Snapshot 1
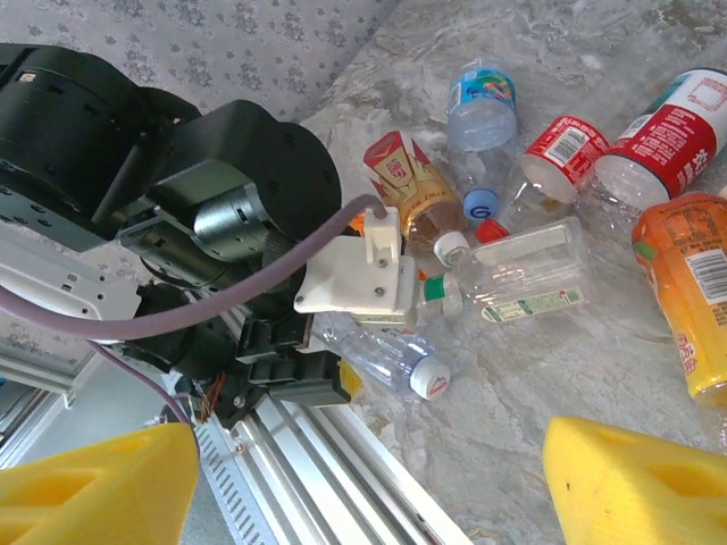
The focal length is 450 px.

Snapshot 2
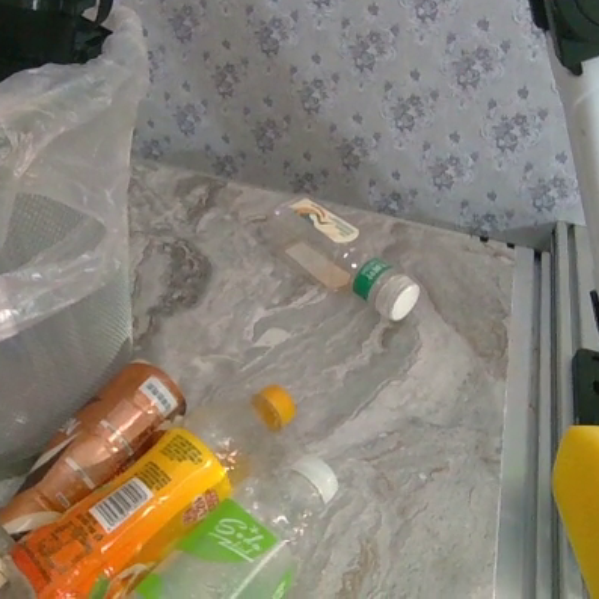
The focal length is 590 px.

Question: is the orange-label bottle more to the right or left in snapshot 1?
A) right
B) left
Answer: A

